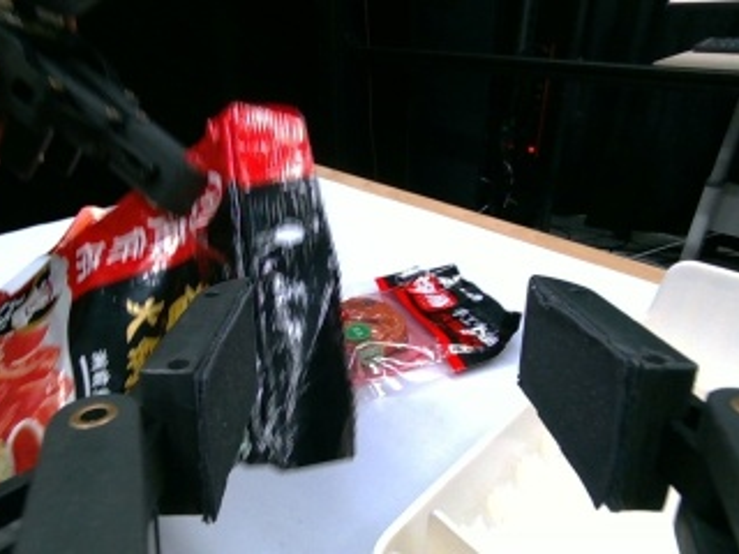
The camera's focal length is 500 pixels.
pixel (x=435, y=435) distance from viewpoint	0.283 m
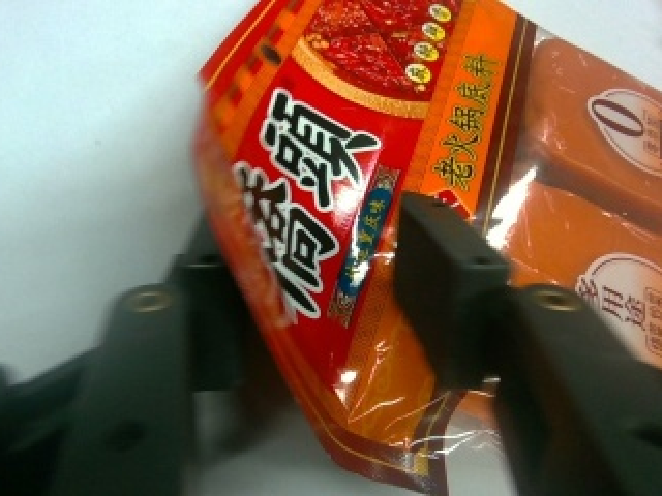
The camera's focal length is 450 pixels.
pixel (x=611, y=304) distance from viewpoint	0.117 m
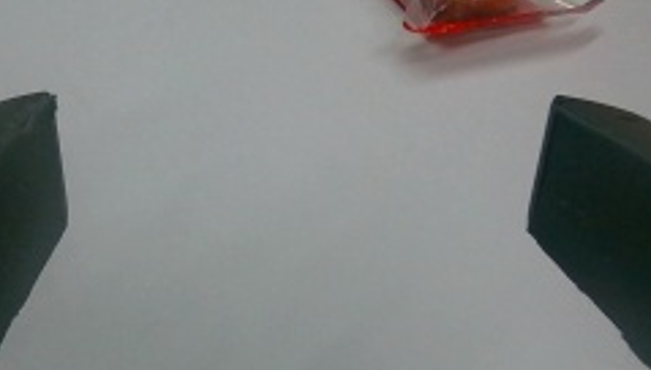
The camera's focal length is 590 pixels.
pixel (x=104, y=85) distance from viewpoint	0.235 m
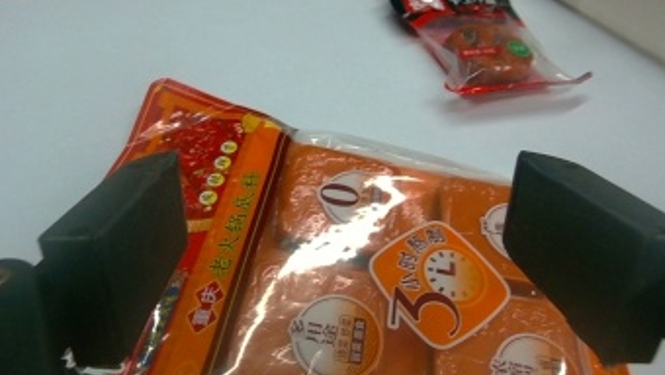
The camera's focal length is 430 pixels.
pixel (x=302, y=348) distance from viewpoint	0.160 m
